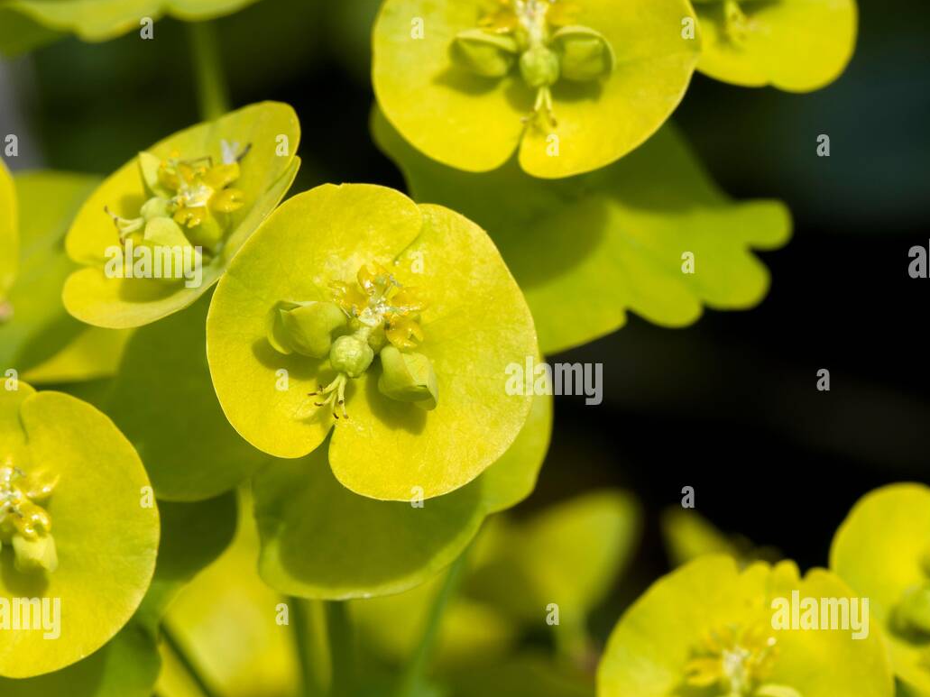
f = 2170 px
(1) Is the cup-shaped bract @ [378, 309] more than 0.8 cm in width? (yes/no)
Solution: yes
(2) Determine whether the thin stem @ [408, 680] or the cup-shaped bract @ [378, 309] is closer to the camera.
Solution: the cup-shaped bract
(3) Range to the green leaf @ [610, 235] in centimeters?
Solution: 13.9 cm
